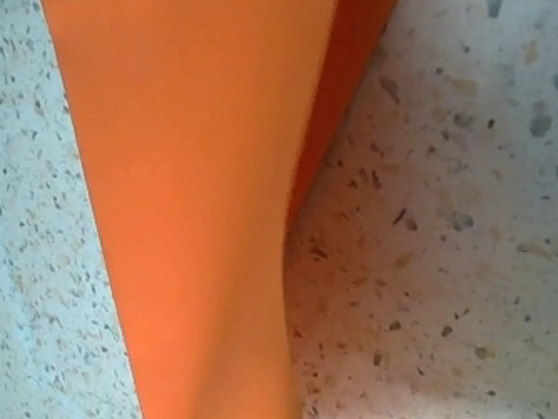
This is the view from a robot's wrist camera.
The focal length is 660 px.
**Give me the depth of the spot at 490,191. (Unit: centimeters)**
9.4

**Compute the depth of the sheet located at 187,136 in camera coordinates. (Unit: centimeters)**
13.0

**Which lies at the greater depth: the spot at 498,117 or the spot at 288,279?**
spot at 288,279

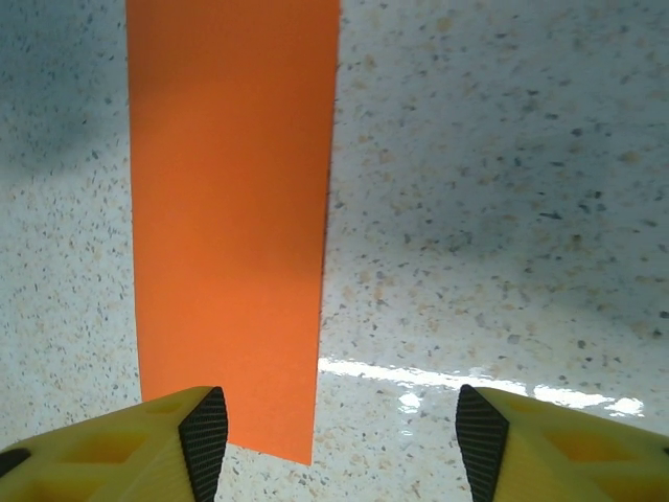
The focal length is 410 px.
**Give me the depth of the sheet located at 230,209. (Unit: centimeters)**
16.2

**Compute the depth of the spot at 64,336 in camera coordinates. (Unit: centimeters)**
22.9

**Which lies at the greater depth: the spot at 618,108 or the spot at 391,447?**
spot at 391,447

